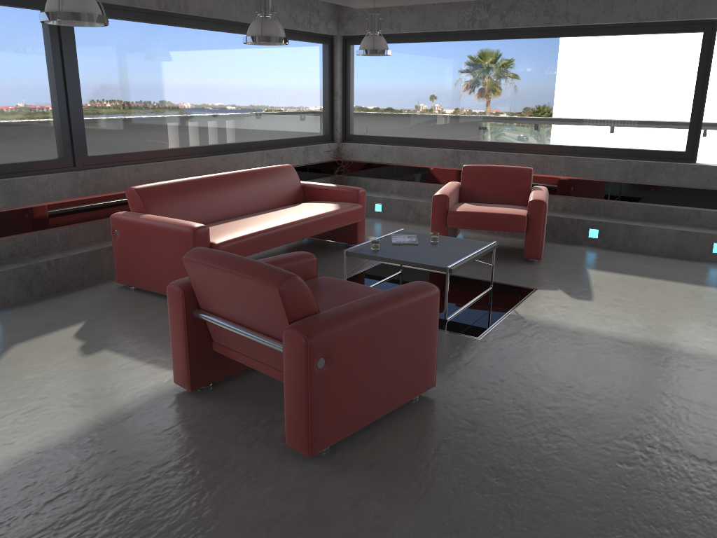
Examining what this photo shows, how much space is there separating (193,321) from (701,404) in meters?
2.91

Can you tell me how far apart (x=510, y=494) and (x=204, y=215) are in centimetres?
411

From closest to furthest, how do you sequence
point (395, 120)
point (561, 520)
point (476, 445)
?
point (561, 520) < point (476, 445) < point (395, 120)

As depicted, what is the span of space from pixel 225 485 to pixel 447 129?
260 inches

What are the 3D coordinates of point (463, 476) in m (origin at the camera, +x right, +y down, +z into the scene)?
(0.48, 0.95, 2.85)

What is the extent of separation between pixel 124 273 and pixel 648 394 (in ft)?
13.7

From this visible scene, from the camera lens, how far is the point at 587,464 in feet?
9.68

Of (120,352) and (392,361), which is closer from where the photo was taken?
(392,361)

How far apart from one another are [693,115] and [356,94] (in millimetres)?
4425

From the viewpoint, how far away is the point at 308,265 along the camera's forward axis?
159 inches

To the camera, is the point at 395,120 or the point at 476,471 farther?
the point at 395,120

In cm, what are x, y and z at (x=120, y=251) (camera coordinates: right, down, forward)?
(-206, -15, 537)

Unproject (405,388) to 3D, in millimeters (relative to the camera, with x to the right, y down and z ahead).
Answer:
(252, 647, 3367)

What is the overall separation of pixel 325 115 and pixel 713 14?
494cm

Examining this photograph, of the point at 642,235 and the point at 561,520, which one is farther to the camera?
the point at 642,235

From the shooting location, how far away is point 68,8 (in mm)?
3654

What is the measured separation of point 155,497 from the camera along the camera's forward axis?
106 inches

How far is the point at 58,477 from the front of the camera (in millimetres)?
2815

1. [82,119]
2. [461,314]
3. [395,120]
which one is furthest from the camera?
[395,120]

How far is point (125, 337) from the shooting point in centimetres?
442

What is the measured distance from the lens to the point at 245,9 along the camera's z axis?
717cm

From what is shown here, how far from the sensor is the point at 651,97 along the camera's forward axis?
704 cm

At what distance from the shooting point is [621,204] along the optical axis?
7294mm
